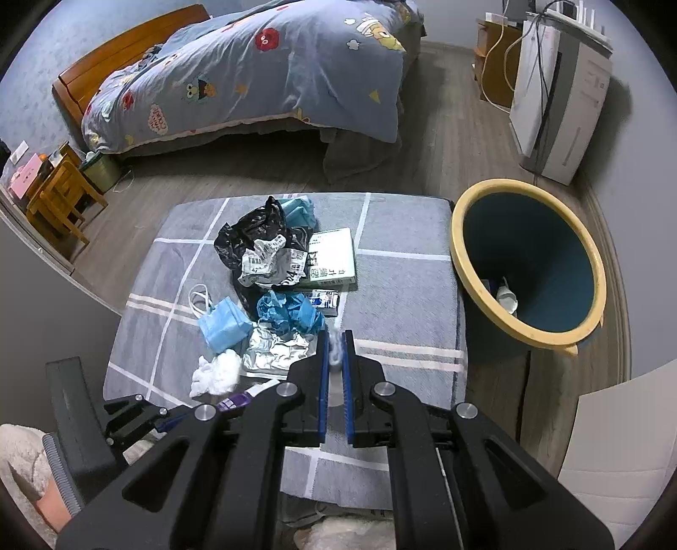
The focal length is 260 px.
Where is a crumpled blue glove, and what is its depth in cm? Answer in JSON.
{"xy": [288, 313], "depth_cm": 27.3}
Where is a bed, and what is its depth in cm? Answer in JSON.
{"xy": [275, 76], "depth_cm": 52.7}
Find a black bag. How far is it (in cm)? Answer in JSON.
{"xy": [250, 241], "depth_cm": 31.3}
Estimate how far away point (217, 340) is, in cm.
26.1
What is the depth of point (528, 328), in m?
0.214
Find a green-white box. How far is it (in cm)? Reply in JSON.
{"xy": [332, 260], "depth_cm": 31.2}
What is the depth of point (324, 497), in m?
0.192
